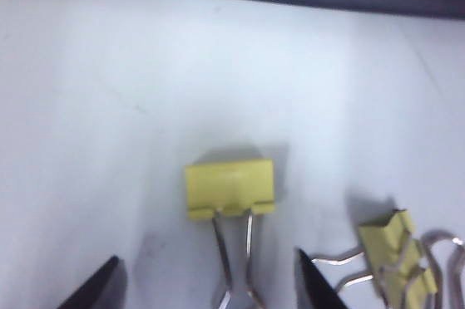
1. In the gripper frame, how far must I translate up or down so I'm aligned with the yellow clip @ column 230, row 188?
1.0 centimetres up
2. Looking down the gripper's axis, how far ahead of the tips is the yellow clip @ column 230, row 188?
1.7 centimetres
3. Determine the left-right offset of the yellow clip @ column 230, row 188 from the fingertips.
0.5 centimetres right
